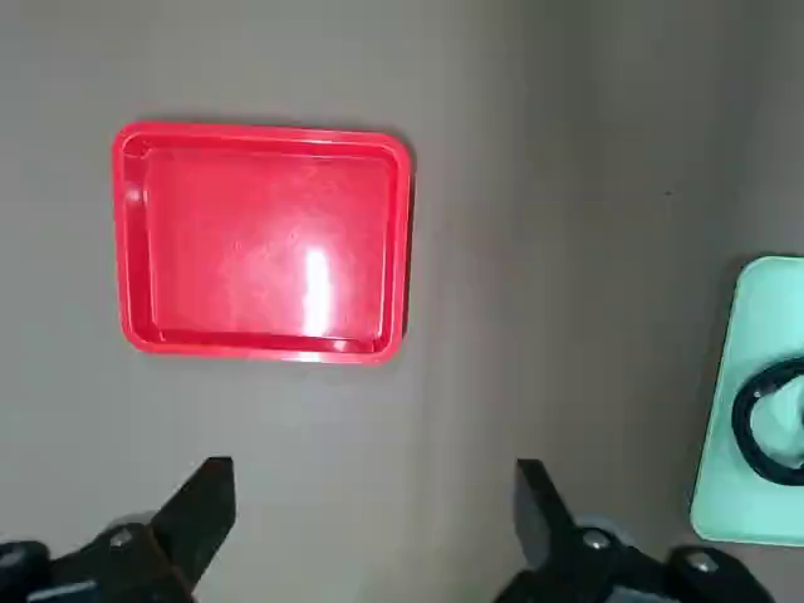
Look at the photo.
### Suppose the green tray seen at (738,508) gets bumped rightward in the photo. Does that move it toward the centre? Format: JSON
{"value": "no"}

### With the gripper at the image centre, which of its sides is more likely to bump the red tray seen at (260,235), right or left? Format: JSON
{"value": "left"}

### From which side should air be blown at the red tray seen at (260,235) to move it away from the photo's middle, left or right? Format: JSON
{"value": "right"}

